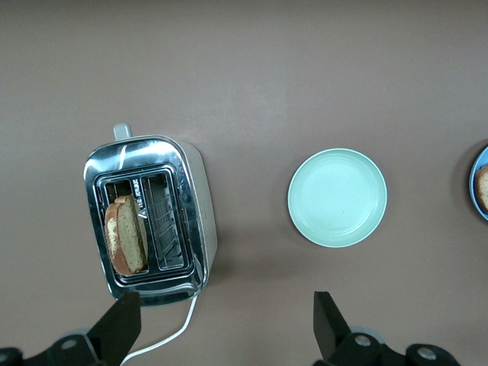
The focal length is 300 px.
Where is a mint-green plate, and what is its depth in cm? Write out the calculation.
Pixel: (338, 194)
Edge pixels: (288, 198), (386, 198)
Apparent size = 386 - 288 = 98 px
Real size ≈ 19.7 cm
Depth = focal length × real size / apparent size = 300 × 19.7 / 98 = 60.3 cm
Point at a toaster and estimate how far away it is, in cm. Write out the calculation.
Pixel: (158, 169)
Edge pixels: (137, 137), (168, 303)
Apparent size = √((168 - 137)² + (303 - 137)²) = 169 px
Real size ≈ 24.3 cm
Depth = focal length × real size / apparent size = 300 × 24.3 / 169 = 43.1 cm
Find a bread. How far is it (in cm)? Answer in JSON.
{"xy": [124, 238], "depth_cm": 39.0}
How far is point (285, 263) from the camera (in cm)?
61.9
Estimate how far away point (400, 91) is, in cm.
58.9
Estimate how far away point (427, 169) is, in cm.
60.4
